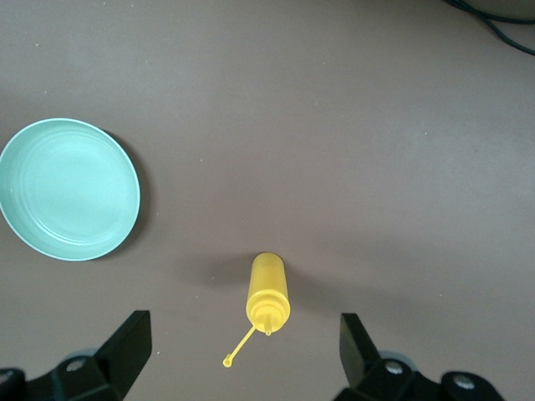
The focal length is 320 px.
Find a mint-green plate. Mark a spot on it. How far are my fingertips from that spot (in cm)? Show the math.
Where the fingertips would meet: at (248, 319), depth ≈ 16.4 cm
Mint-green plate: at (69, 185), depth ≈ 46.3 cm
Ahead = object depth - fingertip depth = 46.3 - 16.4 = 29.9 cm
Right of the fingertips ≈ -27.7 cm
Down from the fingertips ≈ -8.3 cm
Total distance = √(ahead² + right² + down²) = √(29.9² + (-27.7)² + (-8.3)²) = 41.6 cm
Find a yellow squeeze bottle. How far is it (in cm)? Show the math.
Position in the image: (268, 304)
Edges: (245, 309), (285, 321)
Size in the image = √((285 - 245)² + (321 - 309)²) = 42 px
Actual size ≈ 4.5 cm
Depth = focal length × actual size / size in the image = 320 × 4.5 / 42 = 34.3 cm
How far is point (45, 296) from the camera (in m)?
0.50
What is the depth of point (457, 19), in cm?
42.7
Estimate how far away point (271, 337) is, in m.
0.51
